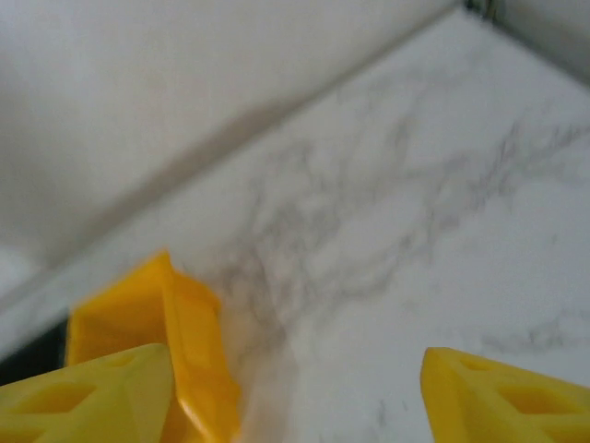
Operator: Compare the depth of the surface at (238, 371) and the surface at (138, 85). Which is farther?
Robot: The more distant is the surface at (138, 85).
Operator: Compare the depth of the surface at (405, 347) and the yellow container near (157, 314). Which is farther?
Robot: The more distant is the yellow container near (157, 314).
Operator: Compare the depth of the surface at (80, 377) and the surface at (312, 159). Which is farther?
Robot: The more distant is the surface at (312, 159).
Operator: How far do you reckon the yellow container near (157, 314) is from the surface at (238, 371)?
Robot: Estimated: 0.107 m.
